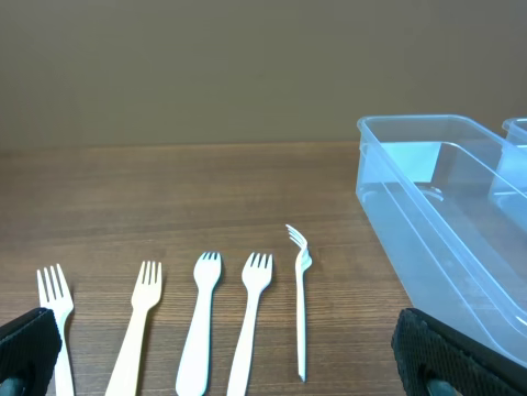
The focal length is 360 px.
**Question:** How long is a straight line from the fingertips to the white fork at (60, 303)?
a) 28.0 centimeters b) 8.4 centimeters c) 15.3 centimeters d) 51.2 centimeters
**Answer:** a)

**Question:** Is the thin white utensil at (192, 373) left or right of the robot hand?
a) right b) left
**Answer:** b)

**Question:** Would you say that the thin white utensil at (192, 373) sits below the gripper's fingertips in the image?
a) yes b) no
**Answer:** a)

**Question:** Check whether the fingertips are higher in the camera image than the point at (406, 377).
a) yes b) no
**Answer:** a)

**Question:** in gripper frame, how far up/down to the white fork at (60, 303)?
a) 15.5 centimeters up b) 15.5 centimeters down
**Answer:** b)

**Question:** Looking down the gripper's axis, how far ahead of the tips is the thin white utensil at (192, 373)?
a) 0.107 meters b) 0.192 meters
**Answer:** a)

